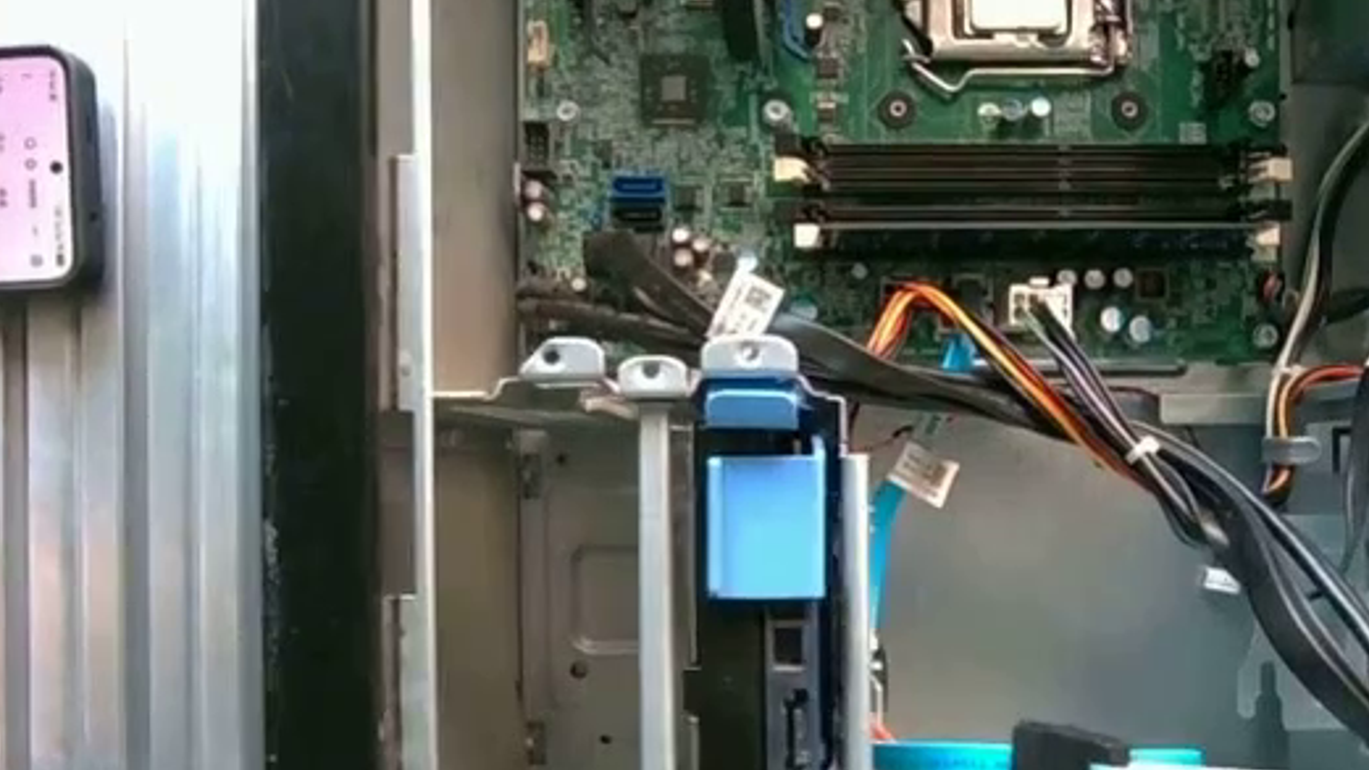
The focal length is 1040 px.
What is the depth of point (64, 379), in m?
0.342
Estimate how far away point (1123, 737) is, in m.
0.353
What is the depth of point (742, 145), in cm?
32.9
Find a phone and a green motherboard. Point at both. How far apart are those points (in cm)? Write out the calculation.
Phone: pixel (32, 119), depth ≈ 32.9 cm
Green motherboard: pixel (634, 80), depth ≈ 32.9 cm
Offset in the image plane ≈ 19.4 cm
Depth offset = 32.9 - 32.9 = 0.0 cm
Total distance = √(offset in the image plane² + depth offset²) = √(19.4² + 0.0²) = 19.4 cm
